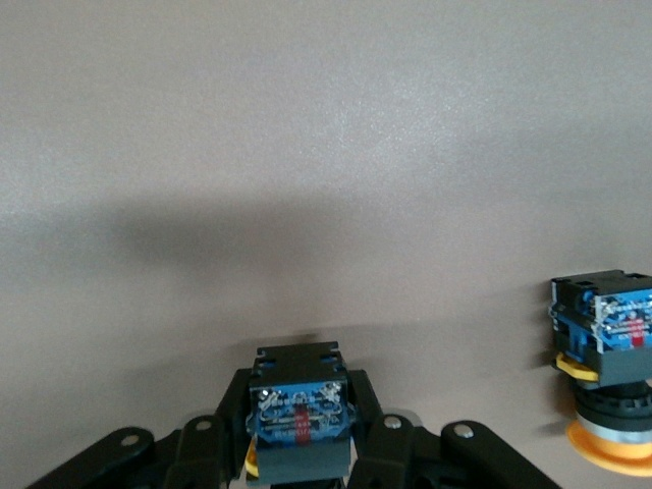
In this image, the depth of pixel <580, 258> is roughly 17.4 centimetres.
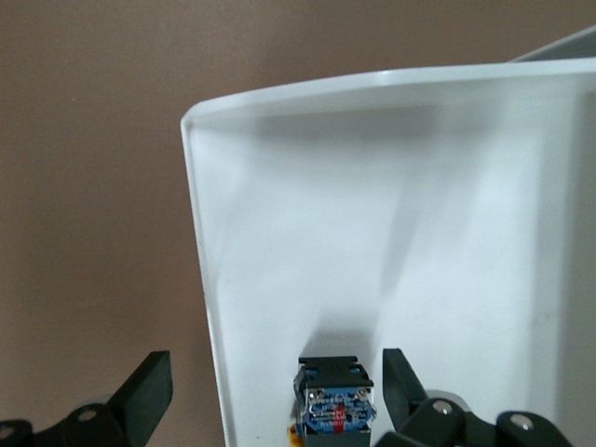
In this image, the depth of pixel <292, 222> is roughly 17.8 centimetres.
